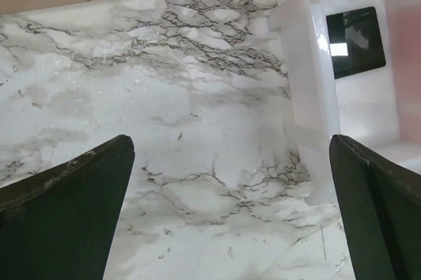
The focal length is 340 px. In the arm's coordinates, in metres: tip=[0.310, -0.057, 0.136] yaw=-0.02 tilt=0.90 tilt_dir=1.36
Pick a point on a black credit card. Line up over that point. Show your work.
Black credit card: pixel (356, 43)
Where the gripper would land: (200, 124)
Offset right in the picture ~ 0.133 m
Offset up in the picture ~ 0.069 m
Picture right, in the arm's axes = (cos(yaw), sin(yaw)) = (cos(-0.02), sin(-0.02)) = (1.000, -0.020)
Picture up, in the arm's axes = (-sin(yaw), cos(yaw)) = (0.020, 1.000)
Move = offset right * picture right + offset up * picture up = 0.133 * (1.000, -0.020) + 0.069 * (0.020, 1.000) = (0.134, 0.066) m
Target = tip + move = (0.310, -0.057) + (0.134, 0.066) = (0.444, 0.009) m
Length of the move = sqrt(0.134**2 + 0.066**2) = 0.149 m
Lined up to begin with (within 0.02 m)? 0.149 >= 0.02, so no
